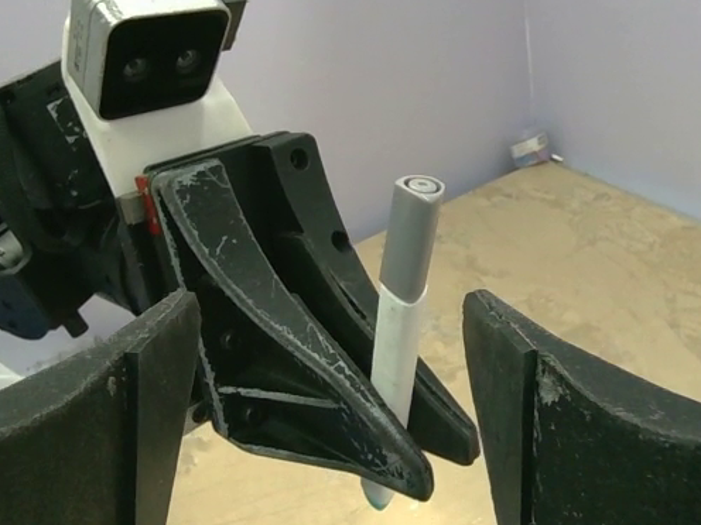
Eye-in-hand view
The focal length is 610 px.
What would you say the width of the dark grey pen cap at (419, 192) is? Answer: 0.4 inches
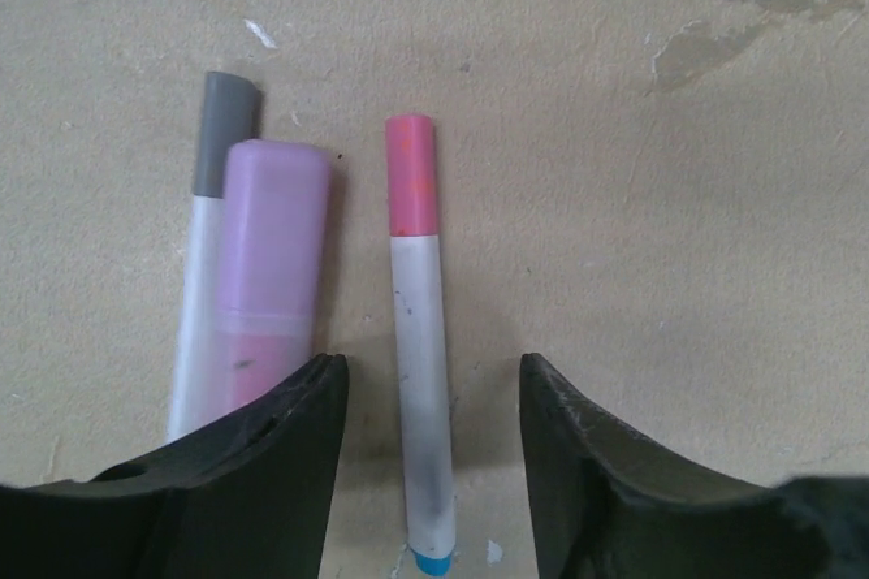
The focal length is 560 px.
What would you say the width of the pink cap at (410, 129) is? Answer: 0.5 inches
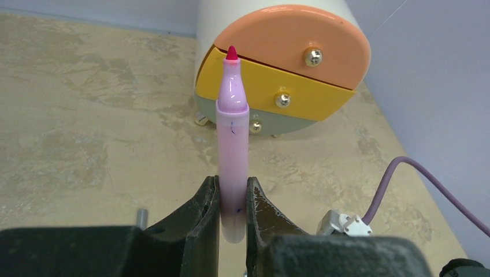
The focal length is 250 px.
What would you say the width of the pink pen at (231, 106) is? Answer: 0.5 inches
